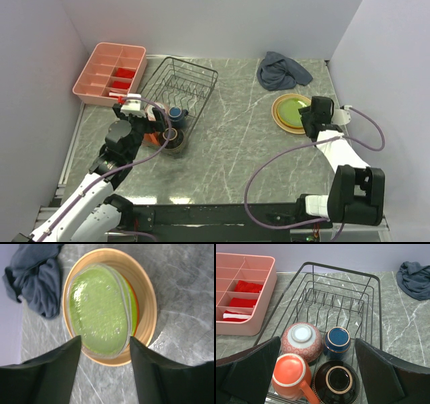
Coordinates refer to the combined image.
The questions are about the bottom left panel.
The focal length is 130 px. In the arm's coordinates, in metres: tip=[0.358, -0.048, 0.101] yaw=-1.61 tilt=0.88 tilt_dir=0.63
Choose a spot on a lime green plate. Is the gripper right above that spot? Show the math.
Lime green plate: at (97, 310)
Going straight down, the gripper lands at: (126, 330)
Error right in the picture: about -0.059 m
Error up in the picture: about 0.023 m
Picture right, in the arm's axes = (cos(yaw), sin(yaw)) = (cos(-1.61), sin(-1.61)) = (-0.039, -0.999)
Picture up, in the arm's axes = (-sin(yaw), cos(yaw)) = (0.999, -0.039)
Move = error right * picture right + error up * picture up = -0.059 * (-0.039, -0.999) + 0.023 * (0.999, -0.039) = (0.025, 0.058) m
Goal = tip + move = (0.358, -0.048) + (0.025, 0.058) = (0.383, 0.010) m
Length of the move = sqrt(0.025^2 + 0.058^2) = 0.063 m
Lined up (within 0.02 m)? 0.063 >= 0.02, so no
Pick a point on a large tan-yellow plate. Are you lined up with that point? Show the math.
Large tan-yellow plate: at (147, 310)
Going straight down, the gripper lands at: (126, 330)
Error right in the picture: about 0.017 m
Error up in the picture: about 0.026 m
Picture right, in the arm's axes = (cos(yaw), sin(yaw)) = (cos(-1.61), sin(-1.61)) = (-0.039, -0.999)
Picture up, in the arm's axes = (-sin(yaw), cos(yaw)) = (0.999, -0.039)
Move = error right * picture right + error up * picture up = 0.017 * (-0.039, -0.999) + 0.026 * (0.999, -0.039) = (0.025, -0.018) m
Goal = tip + move = (0.358, -0.048) + (0.025, -0.018) = (0.383, -0.066) m
Length of the move = sqrt(0.025^2 + (-0.018)^2) = 0.031 m
Lined up (within 0.02 m)? 0.031 >= 0.02, so no
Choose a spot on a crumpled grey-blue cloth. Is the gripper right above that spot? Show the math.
Crumpled grey-blue cloth: at (33, 277)
Going straight down, the gripper lands at: (126, 330)
Error right in the picture: about -0.261 m
Error up in the picture: about 0.090 m
Picture right, in the arm's axes = (cos(yaw), sin(yaw)) = (cos(-1.61), sin(-1.61)) = (-0.039, -0.999)
Picture up, in the arm's axes = (-sin(yaw), cos(yaw)) = (0.999, -0.039)
Move = error right * picture right + error up * picture up = -0.261 * (-0.039, -0.999) + 0.090 * (0.999, -0.039) = (0.100, 0.257) m
Goal = tip + move = (0.358, -0.048) + (0.100, 0.257) = (0.458, 0.209) m
Length of the move = sqrt(0.100^2 + 0.257^2) = 0.276 m
Lined up (within 0.02 m)? 0.276 >= 0.02, so no
